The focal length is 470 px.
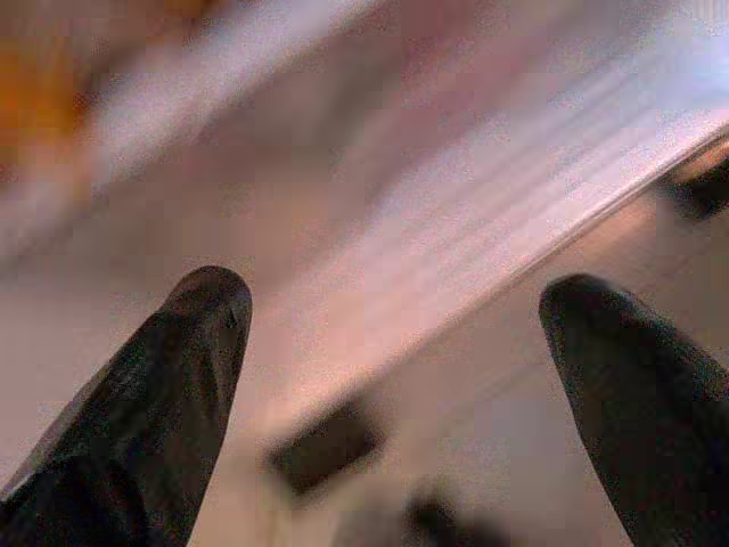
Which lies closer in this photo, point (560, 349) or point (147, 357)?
point (147, 357)

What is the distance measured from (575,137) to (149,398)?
452 millimetres

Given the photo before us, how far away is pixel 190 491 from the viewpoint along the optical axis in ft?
0.229

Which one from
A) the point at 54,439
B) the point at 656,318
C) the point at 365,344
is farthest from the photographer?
the point at 365,344

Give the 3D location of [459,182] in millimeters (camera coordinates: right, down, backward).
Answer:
(86, -83, -424)

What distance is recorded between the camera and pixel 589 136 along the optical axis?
1.392 feet

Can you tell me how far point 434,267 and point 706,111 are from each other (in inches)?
11.40

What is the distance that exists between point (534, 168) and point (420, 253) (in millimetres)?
134

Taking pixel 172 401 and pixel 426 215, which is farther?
pixel 426 215

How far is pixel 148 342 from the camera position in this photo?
0.068m

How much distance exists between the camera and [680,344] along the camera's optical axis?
69 mm

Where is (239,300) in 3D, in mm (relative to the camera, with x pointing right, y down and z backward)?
(-26, 6, -94)

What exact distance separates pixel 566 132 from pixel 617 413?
414 mm

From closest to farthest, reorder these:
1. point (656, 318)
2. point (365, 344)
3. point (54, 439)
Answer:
point (54, 439) < point (656, 318) < point (365, 344)

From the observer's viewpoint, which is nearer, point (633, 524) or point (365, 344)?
point (633, 524)

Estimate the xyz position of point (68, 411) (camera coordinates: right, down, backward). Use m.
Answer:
(-0.038, 0.018, -0.058)

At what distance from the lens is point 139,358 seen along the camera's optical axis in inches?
2.57

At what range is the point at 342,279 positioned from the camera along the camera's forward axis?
0.415 meters

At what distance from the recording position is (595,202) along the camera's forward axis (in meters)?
0.407

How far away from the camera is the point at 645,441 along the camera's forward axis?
0.066 m

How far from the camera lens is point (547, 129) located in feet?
1.412

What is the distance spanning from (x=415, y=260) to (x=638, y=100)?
26.3 centimetres

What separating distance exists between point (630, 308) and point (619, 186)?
38.2 centimetres
